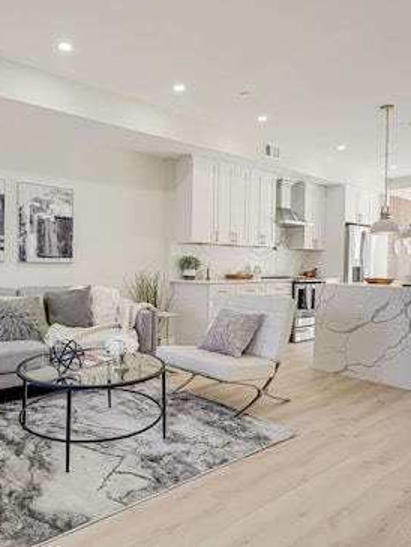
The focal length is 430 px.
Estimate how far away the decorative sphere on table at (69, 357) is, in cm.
289.5
